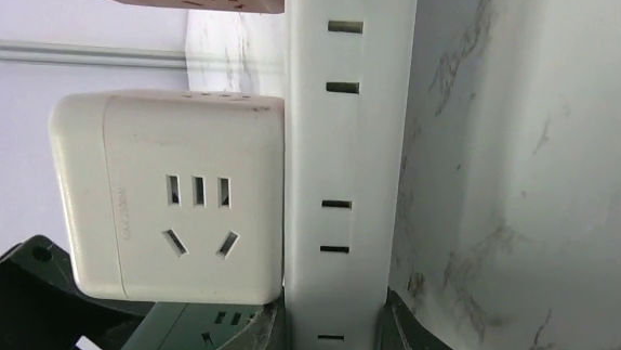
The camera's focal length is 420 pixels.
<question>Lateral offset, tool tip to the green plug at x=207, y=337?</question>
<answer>About 49 millimetres to the left, I think.</answer>
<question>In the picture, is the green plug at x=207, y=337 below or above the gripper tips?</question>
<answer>In the picture, the green plug at x=207, y=337 is below the gripper tips.</answer>
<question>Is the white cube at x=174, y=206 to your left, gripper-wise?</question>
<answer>Yes.</answer>
